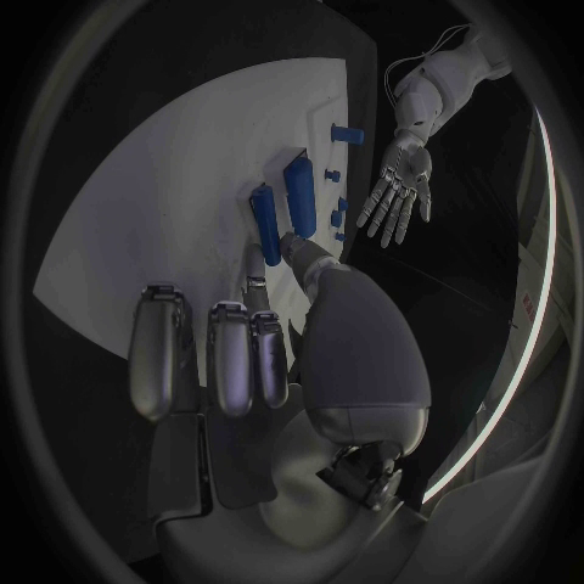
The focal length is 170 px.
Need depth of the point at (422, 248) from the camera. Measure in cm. ~57.4 cm
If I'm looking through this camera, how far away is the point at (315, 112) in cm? ~14.4 cm
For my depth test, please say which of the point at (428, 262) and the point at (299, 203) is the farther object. the point at (428, 262)
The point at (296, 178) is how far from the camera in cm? ~11.8 cm
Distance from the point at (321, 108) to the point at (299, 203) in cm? ~12.3 cm
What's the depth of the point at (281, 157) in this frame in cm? ~12.9 cm
